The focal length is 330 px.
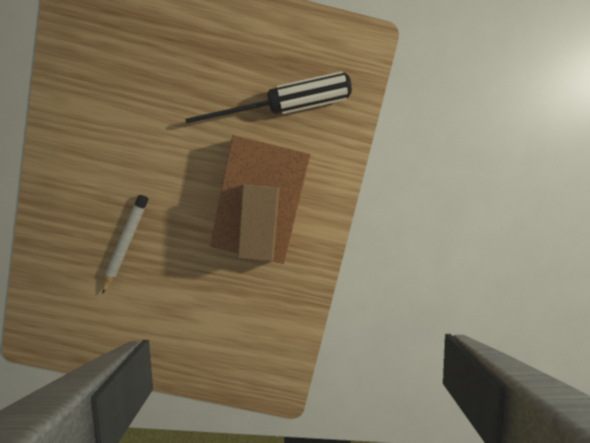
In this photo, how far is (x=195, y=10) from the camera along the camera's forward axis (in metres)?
0.29

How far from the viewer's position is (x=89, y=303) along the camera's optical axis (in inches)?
13.09

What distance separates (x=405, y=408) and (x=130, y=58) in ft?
1.44

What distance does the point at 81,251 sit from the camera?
0.33 metres

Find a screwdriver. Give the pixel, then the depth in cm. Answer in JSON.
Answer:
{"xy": [296, 96], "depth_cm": 28.5}

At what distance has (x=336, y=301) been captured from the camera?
13.22 inches

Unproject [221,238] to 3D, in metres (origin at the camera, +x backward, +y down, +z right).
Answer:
(-0.295, 0.015, -0.065)

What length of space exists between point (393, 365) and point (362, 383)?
37 millimetres

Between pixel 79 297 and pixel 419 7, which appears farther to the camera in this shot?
pixel 79 297

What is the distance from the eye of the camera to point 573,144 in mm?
315

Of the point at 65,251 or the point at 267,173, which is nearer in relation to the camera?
the point at 267,173

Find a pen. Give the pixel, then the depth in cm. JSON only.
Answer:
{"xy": [124, 240], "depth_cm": 31.4}

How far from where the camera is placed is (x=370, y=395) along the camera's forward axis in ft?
1.15

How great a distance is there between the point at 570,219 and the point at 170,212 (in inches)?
15.36

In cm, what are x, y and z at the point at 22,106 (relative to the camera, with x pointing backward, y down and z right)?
(-30.7, -10.6, -25.2)

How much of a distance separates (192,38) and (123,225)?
0.607 ft

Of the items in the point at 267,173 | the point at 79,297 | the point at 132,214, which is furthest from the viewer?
the point at 79,297

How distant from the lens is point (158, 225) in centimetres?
32.2

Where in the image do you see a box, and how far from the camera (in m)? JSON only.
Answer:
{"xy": [258, 221], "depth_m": 0.273}

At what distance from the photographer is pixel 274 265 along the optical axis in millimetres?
328
